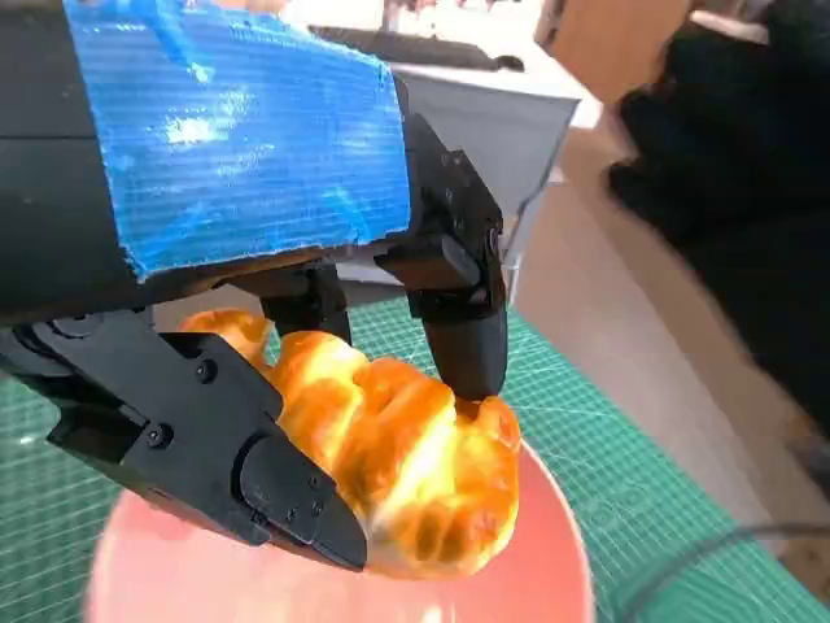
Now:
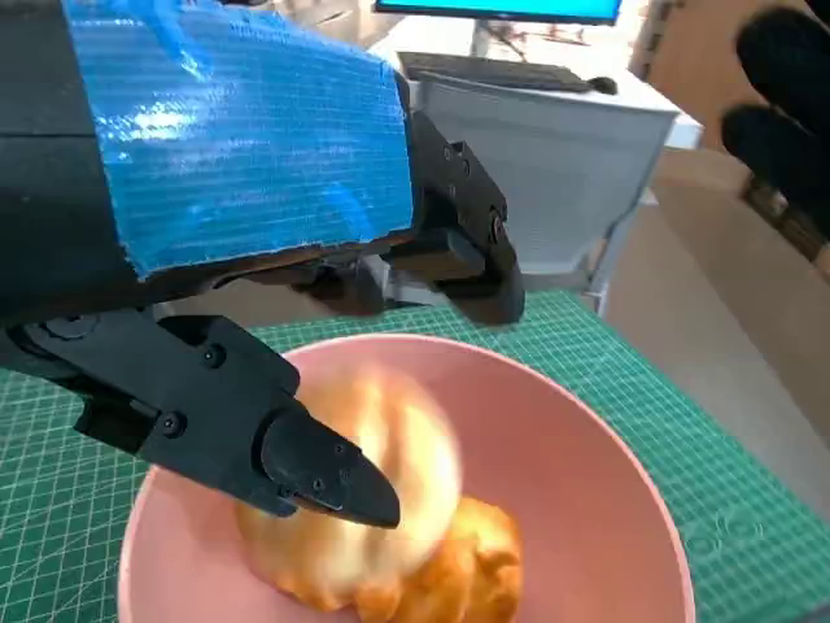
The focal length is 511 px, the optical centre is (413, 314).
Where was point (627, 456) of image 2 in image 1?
[540, 463]
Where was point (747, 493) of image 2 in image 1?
[638, 467]
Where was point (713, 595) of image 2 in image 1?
[611, 559]
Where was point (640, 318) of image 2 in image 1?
[550, 283]
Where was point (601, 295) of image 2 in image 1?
[515, 268]
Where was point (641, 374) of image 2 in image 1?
[551, 364]
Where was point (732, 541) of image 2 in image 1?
[626, 511]
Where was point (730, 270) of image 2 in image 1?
[629, 234]
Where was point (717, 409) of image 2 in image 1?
[619, 365]
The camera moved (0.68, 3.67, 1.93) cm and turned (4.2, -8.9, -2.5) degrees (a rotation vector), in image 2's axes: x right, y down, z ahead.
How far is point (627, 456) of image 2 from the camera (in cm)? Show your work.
In image 1: (540, 463)
Lens distortion: small
Without the rotation = (540, 463) rotated by (-4.2, 8.9, 2.5) degrees = (625, 522)
Disparity in y = 522 − 456 = 66 px
Pixels from centre = 522 − 314 = 208 px
Depth = (focal length × move down − pixels from centre × move ahead) ÷ disparity = (511 × 3.67 − 208 × 1.93) ÷ 66 = (1875.37 − 401.44) ÷ 66 = 1473.93 ÷ 66 = 22.3 cm
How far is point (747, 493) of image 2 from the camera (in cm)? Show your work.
In image 1: (638, 467)
Lens distortion: small
Without the rotation = (638, 467) rotated by (-4.2, 8.9, 2.5) degrees = (740, 537)
Disparity in y = 537 − 493 = 44 px
Pixels from centre = 537 − 314 = 223 px
Depth = (focal length × move down − pixels from centre × move ahead) ÷ disparity = (511 × 3.67 − 223 × 1.93) ÷ 44 = (1875.37 − 430.39) ÷ 44 = 1444.98 ÷ 44 = 32.8 cm
